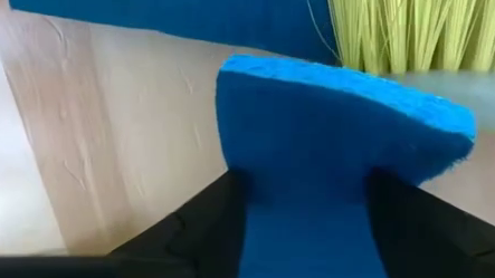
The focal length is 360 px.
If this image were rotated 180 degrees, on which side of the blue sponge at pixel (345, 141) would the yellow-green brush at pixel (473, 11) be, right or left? left
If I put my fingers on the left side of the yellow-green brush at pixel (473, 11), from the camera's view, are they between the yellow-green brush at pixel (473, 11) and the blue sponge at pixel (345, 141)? yes
